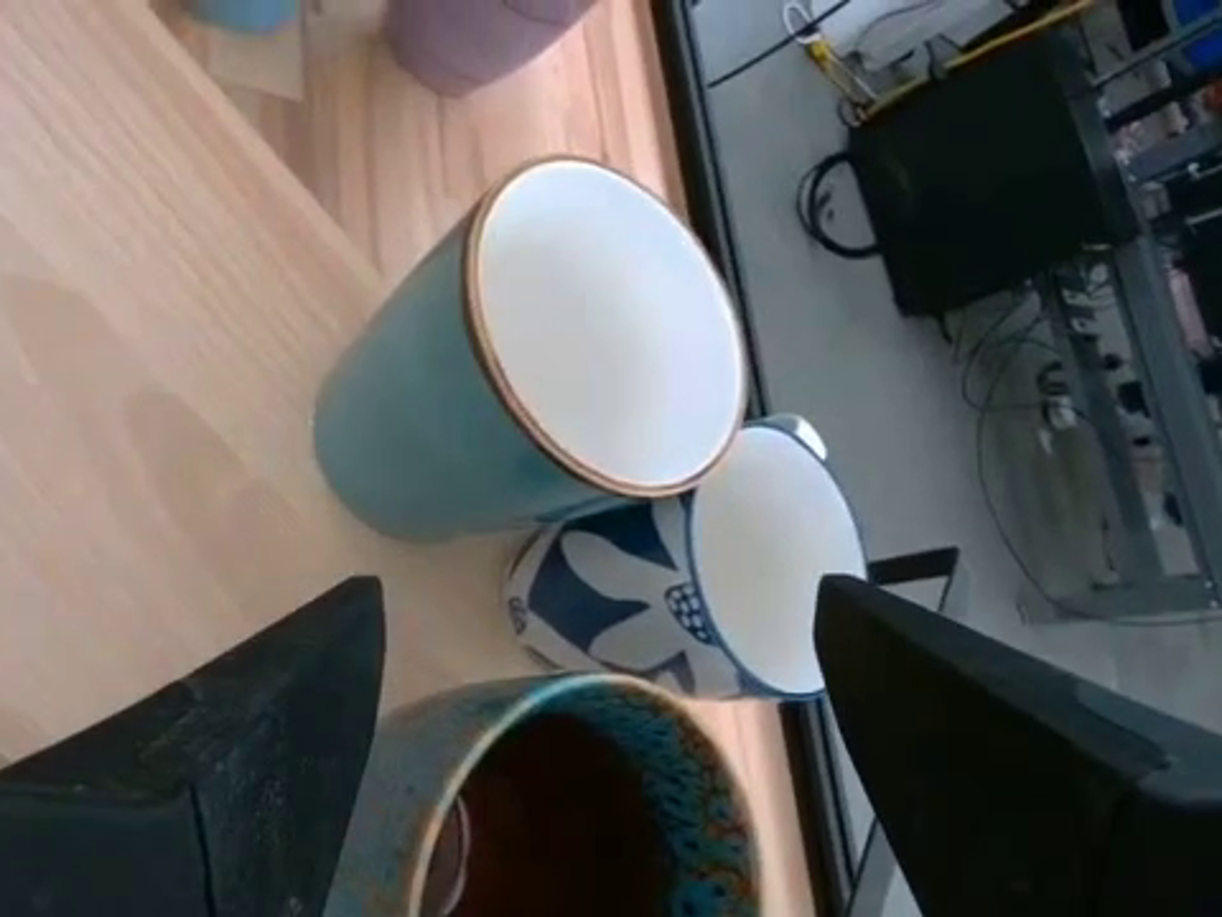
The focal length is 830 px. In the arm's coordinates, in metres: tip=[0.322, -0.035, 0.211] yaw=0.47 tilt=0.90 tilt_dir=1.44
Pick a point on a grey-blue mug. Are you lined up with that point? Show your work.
Grey-blue mug: pixel (530, 393)
Spot straight below the gripper: (218, 694)
Gap right in the picture ≈ 0.031 m
Gap up in the picture ≈ 0.064 m
Picture right, in the arm's axes = (cos(yaw), sin(yaw)) = (cos(0.47), sin(0.47)) = (0.892, 0.453)
Picture up, in the arm's axes = (-sin(yaw), cos(yaw)) = (-0.453, 0.892)
Move = gap right × picture right + gap up × picture up = 0.031 × (0.892, 0.453) + 0.064 × (-0.453, 0.892) = (-0.001, 0.071) m
Goal = tip + move = (0.322, -0.035) + (-0.001, 0.071) = (0.321, 0.036) m
Distance to move = √((-0.001)² + 0.071²) = 0.071 m
Lined up (within 0.02 m)? 0.071 ≥ 0.02, so no
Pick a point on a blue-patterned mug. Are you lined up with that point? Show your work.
Blue-patterned mug: pixel (660, 589)
Spot straight below the gripper: (218, 694)
Gap right in the picture ≈ 0.096 m
Gap up in the picture ≈ 0.028 m
Picture right, in the arm's axes = (cos(yaw), sin(yaw)) = (cos(0.47), sin(0.47)) = (0.892, 0.453)
Picture up, in the arm's axes = (-sin(yaw), cos(yaw)) = (-0.453, 0.892)
Move = gap right × picture right + gap up × picture up = 0.096 × (0.892, 0.453) + 0.028 × (-0.453, 0.892) = (0.073, 0.068) m
Goal = tip + move = (0.322, -0.035) + (0.073, 0.068) = (0.395, 0.033) m
Distance to move = √(0.073² + 0.068²) = 0.100 m
Lined up (within 0.02 m)? 0.100 ≥ 0.02, so no
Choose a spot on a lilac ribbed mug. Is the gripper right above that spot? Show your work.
Lilac ribbed mug: pixel (464, 39)
Spot straight below the gripper: (218, 694)
Gap right in the picture ≈ 0.065 m
Gap up in the picture ≈ 0.284 m
Picture right, in the arm's axes = (cos(yaw), sin(yaw)) = (cos(0.47), sin(0.47)) = (0.892, 0.453)
Picture up, in the arm's axes = (-sin(yaw), cos(yaw)) = (-0.453, 0.892)
Move = gap right × picture right + gap up × picture up = 0.065 × (0.892, 0.453) + 0.284 × (-0.453, 0.892) = (-0.071, 0.283) m
Goal = tip + move = (0.322, -0.035) + (-0.071, 0.283) = (0.251, 0.248) m
Distance to move = √((-0.071)² + 0.283²) = 0.292 m
Lined up (within 0.02 m)? 0.292 ≥ 0.02, so no
